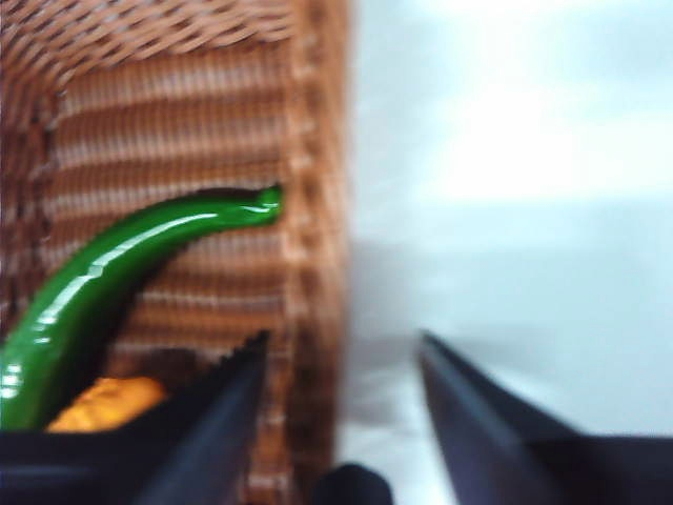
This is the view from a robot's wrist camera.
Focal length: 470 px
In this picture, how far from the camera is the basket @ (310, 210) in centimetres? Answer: 12.4 centimeters
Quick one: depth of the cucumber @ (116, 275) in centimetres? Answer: 17.1 centimeters
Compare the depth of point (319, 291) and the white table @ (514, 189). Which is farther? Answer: the white table @ (514, 189)
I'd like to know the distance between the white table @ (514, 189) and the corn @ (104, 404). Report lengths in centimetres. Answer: 15.4 centimeters
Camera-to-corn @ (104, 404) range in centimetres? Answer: 15.9 centimeters
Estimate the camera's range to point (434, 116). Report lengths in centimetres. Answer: 16.8 centimeters
